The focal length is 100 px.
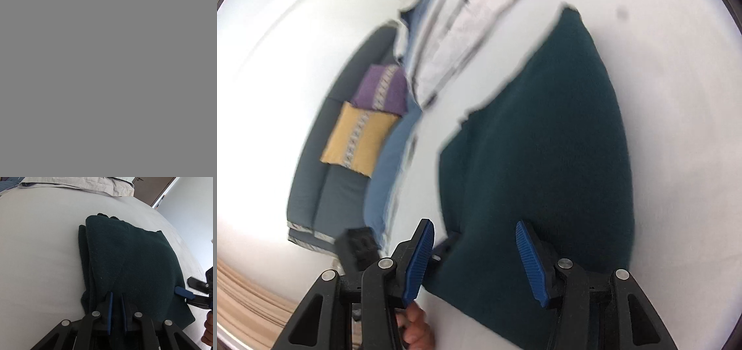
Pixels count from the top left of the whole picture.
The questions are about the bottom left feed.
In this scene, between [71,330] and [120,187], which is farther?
[120,187]

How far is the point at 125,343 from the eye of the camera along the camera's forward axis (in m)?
0.077

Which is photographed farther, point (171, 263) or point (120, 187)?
point (120, 187)

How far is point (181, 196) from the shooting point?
1359 millimetres

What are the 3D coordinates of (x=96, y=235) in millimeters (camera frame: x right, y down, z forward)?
(-15, -43, 146)

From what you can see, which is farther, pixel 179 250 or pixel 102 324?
pixel 179 250

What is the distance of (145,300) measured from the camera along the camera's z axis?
0.116 metres

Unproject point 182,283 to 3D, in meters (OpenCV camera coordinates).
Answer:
(0.163, 0.040, 0.163)

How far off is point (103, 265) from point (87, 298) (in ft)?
0.147

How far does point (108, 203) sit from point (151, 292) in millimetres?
395

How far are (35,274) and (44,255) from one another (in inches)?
1.26

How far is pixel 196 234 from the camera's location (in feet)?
3.593

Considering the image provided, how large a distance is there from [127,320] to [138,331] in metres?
0.014

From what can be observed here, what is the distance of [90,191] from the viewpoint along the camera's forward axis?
0.407 meters

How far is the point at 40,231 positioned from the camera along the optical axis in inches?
5.72

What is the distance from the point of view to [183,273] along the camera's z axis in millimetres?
291

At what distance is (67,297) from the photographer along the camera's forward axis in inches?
4.13
